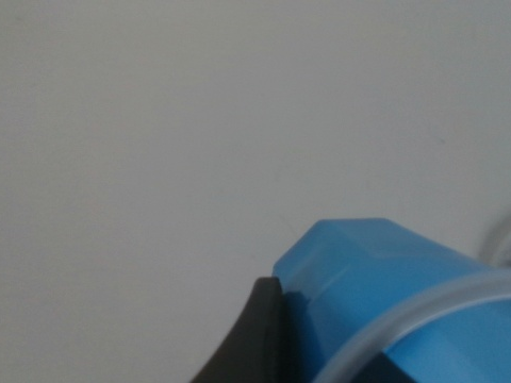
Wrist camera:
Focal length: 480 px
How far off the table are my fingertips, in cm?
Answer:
16.0 centimetres
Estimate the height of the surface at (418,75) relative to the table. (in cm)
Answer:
0.0 centimetres
